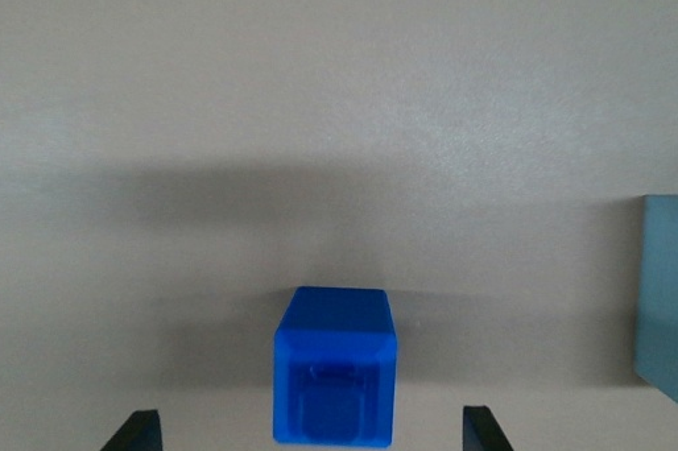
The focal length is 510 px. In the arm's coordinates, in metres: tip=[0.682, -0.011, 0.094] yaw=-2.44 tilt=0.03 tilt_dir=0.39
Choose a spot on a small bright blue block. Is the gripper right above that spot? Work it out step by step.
Small bright blue block: pixel (333, 368)
Going straight down, the gripper lands at: (323, 374)
Gap right in the picture: about 0.004 m
Gap up in the picture: about 0.002 m
Picture right, in the arm's axes = (cos(yaw), sin(yaw)) = (cos(-2.44), sin(-2.44)) = (-0.764, -0.645)
Picture up, in the arm's axes = (-sin(yaw), cos(yaw)) = (0.645, -0.764)
Move = gap right * picture right + gap up * picture up = 0.004 * (-0.764, -0.645) + 0.002 * (0.645, -0.764) = (-0.002, -0.004) m
New position = tip + move = (0.682, -0.011) + (-0.002, -0.004) = (0.680, -0.015) m
Length of the move = sqrt((-0.002)^2 + (-0.004)^2) = 0.004 m
Lined up (within 0.02 m)? 0.004 < 0.02, so yes
